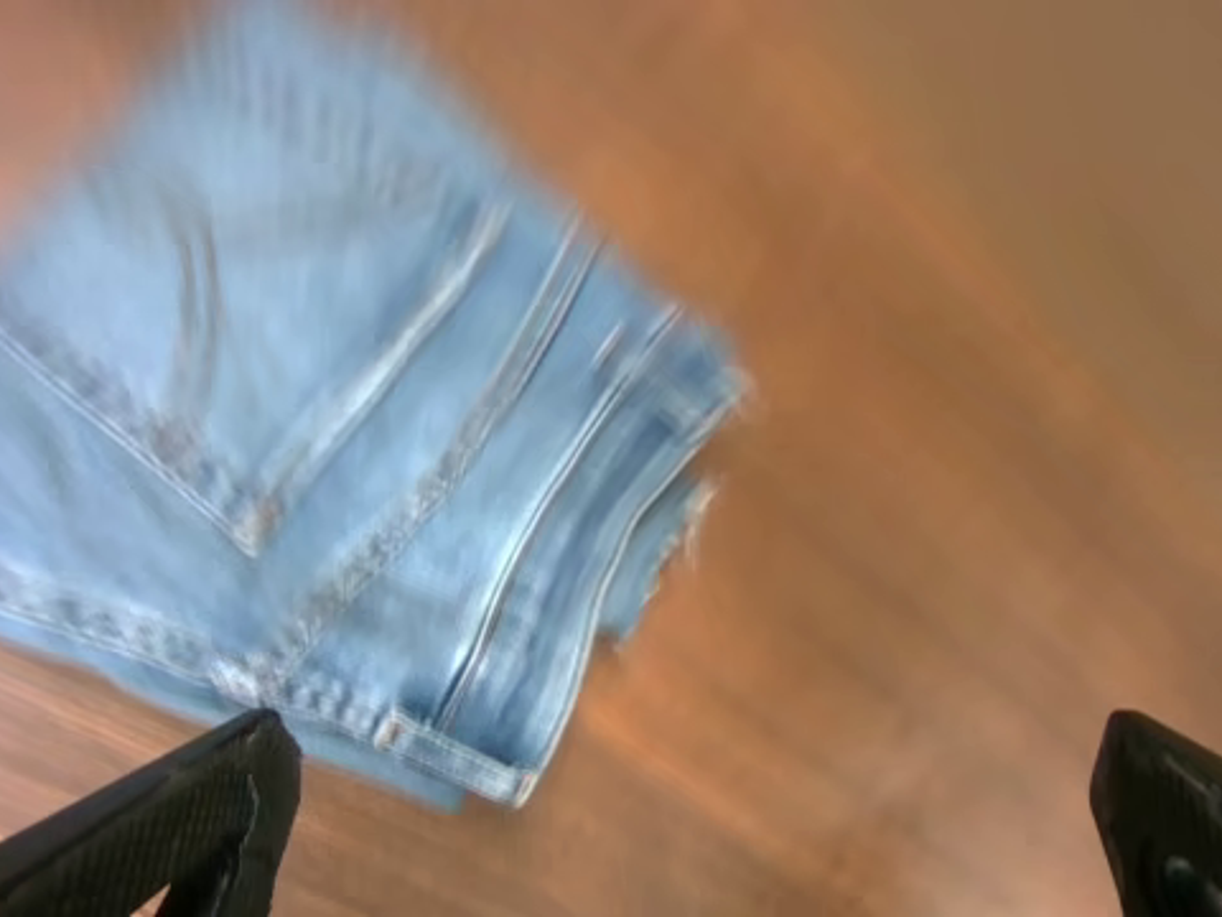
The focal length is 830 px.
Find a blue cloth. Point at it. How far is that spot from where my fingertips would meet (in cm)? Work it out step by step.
Where the fingertips would meet: pixel (694, 753), depth ≈ 9.5 cm
Blue cloth: pixel (306, 408), depth ≈ 29.4 cm
Ahead = object depth − fingertip depth = 29.4 − 9.5 = 19.9 cm
Right of the fingertips ≈ -14.0 cm
Down from the fingertips ≈ -5.2 cm
Distance = √(ahead² + right² + down²) = √(19.9² + (-14.0)² + (-5.2)²) = 24.9 cm
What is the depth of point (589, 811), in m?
0.350
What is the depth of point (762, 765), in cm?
39.7
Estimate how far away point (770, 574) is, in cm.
41.6
